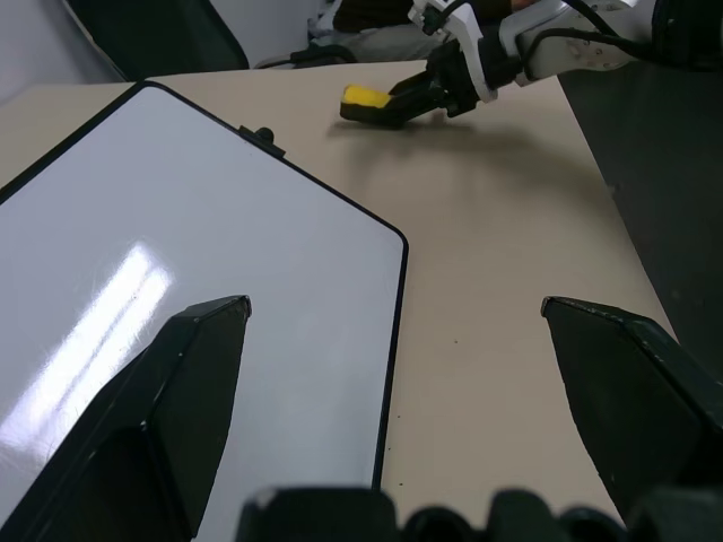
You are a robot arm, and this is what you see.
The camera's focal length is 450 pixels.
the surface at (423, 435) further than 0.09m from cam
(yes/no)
yes
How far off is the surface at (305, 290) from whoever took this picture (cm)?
The camera is 23.0cm from the surface at (305, 290).
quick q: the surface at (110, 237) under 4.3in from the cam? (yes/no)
no
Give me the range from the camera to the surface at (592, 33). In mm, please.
Estimated at 321mm.
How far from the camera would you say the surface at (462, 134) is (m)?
Its depth is about 0.413m.
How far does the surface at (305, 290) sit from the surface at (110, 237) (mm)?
Around 92mm, point to point.
